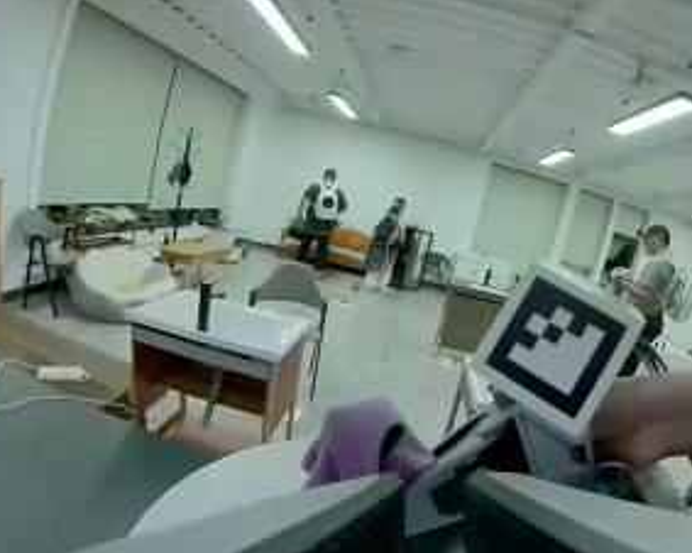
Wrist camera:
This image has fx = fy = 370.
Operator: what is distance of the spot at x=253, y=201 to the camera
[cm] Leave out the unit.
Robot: 557.6
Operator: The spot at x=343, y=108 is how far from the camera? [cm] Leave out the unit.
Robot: 496.2
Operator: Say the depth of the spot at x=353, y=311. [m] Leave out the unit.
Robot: 4.251
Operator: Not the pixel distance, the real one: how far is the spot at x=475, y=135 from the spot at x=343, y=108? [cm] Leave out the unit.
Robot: 184.5
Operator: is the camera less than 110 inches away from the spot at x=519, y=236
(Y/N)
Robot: N
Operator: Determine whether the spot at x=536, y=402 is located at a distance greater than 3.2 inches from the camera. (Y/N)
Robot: Y
